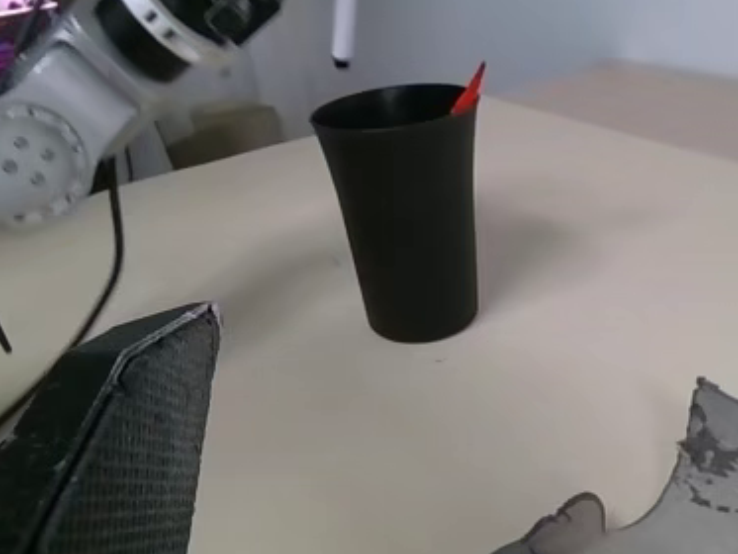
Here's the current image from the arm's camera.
Question: depth of the spot at pixel 446,256
A) 38 centimetres
B) 11 centimetres
C) 72 centimetres
D) 20 centimetres
Answer: A)

Question: What's the distance from my viewpoint to the spot at pixel 331,313?
A) 13 centimetres
B) 24 centimetres
C) 7 centimetres
D) 44 centimetres
Answer: D)

Question: Estimate the distance between the camera and the spot at pixel 572,289.
A) 42 centimetres
B) 127 centimetres
C) 73 centimetres
Answer: A)

Question: camera to the spot at pixel 258,309 distance pls
A) 66 centimetres
B) 46 centimetres
Answer: B)

Question: Tell me if the spot at pixel 721,501 is farther away than the spot at pixel 570,440.
A) Yes
B) No
Answer: B)

Question: How far away does the spot at pixel 733,456 sit from the point where this was shot?
A) 7 centimetres
B) 25 centimetres
C) 4 centimetres
D) 13 centimetres
Answer: B)

